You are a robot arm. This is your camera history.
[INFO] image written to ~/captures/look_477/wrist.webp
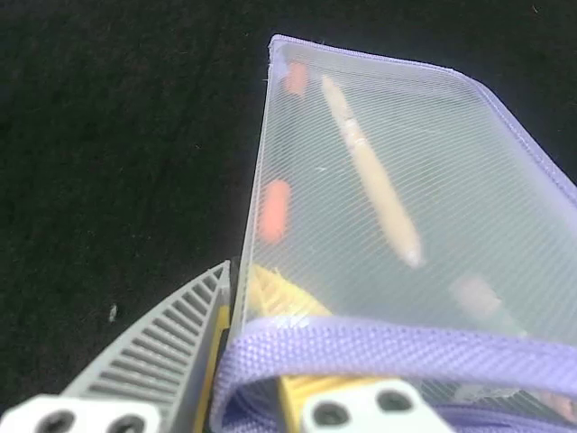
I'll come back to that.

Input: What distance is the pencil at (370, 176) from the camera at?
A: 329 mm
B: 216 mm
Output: B
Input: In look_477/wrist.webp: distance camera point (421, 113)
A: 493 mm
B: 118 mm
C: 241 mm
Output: C
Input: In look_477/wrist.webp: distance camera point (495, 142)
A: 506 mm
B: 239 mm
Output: B
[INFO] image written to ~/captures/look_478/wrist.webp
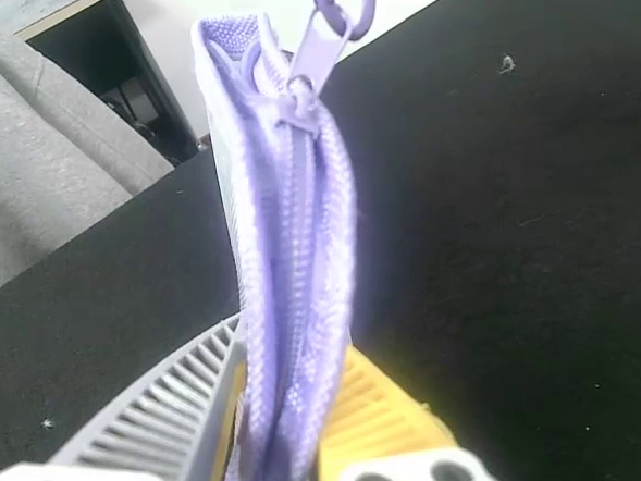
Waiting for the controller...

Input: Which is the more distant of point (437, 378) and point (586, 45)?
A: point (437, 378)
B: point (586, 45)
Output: B
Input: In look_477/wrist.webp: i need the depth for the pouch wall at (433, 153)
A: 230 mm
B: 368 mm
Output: A
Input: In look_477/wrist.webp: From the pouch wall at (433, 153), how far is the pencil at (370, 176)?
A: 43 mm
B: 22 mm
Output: A
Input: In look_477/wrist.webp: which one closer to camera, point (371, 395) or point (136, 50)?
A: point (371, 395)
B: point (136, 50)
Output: A
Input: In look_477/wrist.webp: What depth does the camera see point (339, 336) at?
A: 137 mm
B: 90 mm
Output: B
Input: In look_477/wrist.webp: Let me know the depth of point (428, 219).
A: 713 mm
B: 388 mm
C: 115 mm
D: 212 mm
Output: D
